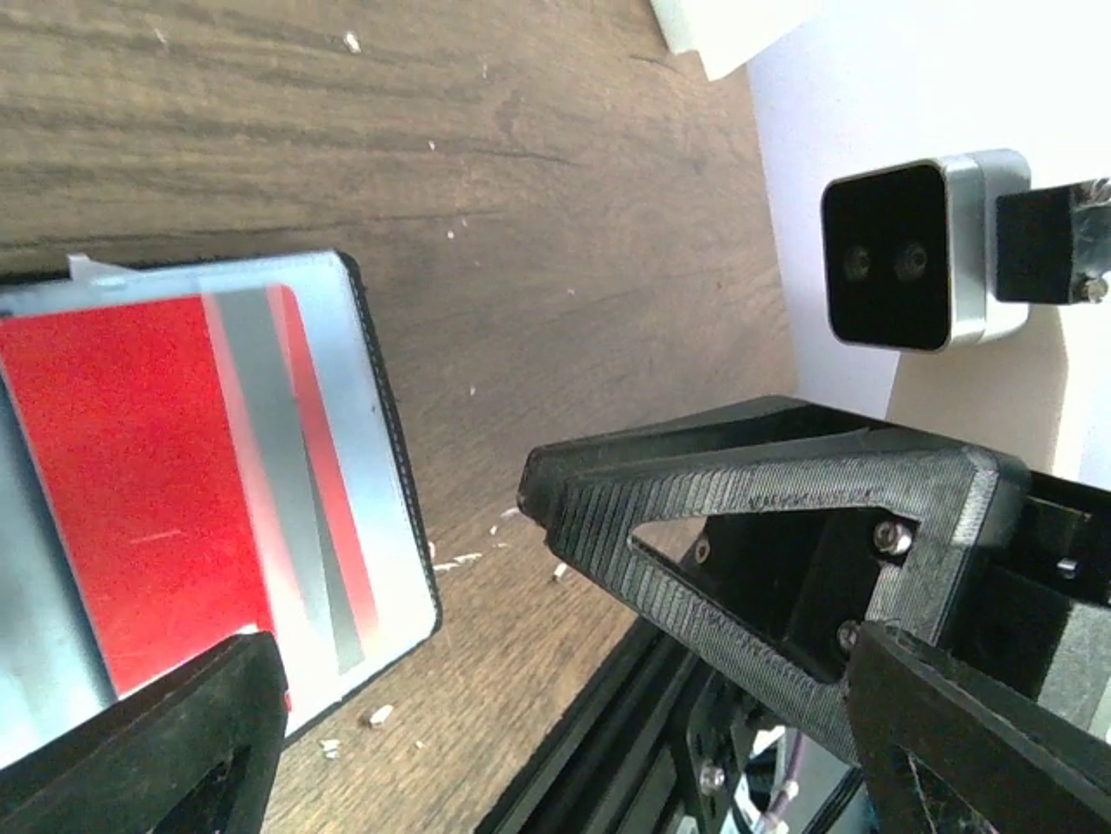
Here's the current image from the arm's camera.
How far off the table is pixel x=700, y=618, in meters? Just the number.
0.09
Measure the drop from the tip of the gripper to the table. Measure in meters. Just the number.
0.09
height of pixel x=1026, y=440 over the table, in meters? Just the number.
0.15
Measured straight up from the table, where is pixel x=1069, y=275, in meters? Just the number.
0.15
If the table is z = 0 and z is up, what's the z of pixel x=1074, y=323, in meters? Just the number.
0.16
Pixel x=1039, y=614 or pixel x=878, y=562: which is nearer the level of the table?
pixel x=878, y=562
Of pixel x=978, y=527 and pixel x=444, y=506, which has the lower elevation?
pixel x=444, y=506
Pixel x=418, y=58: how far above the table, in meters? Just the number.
0.00
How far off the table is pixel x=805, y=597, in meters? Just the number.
0.10
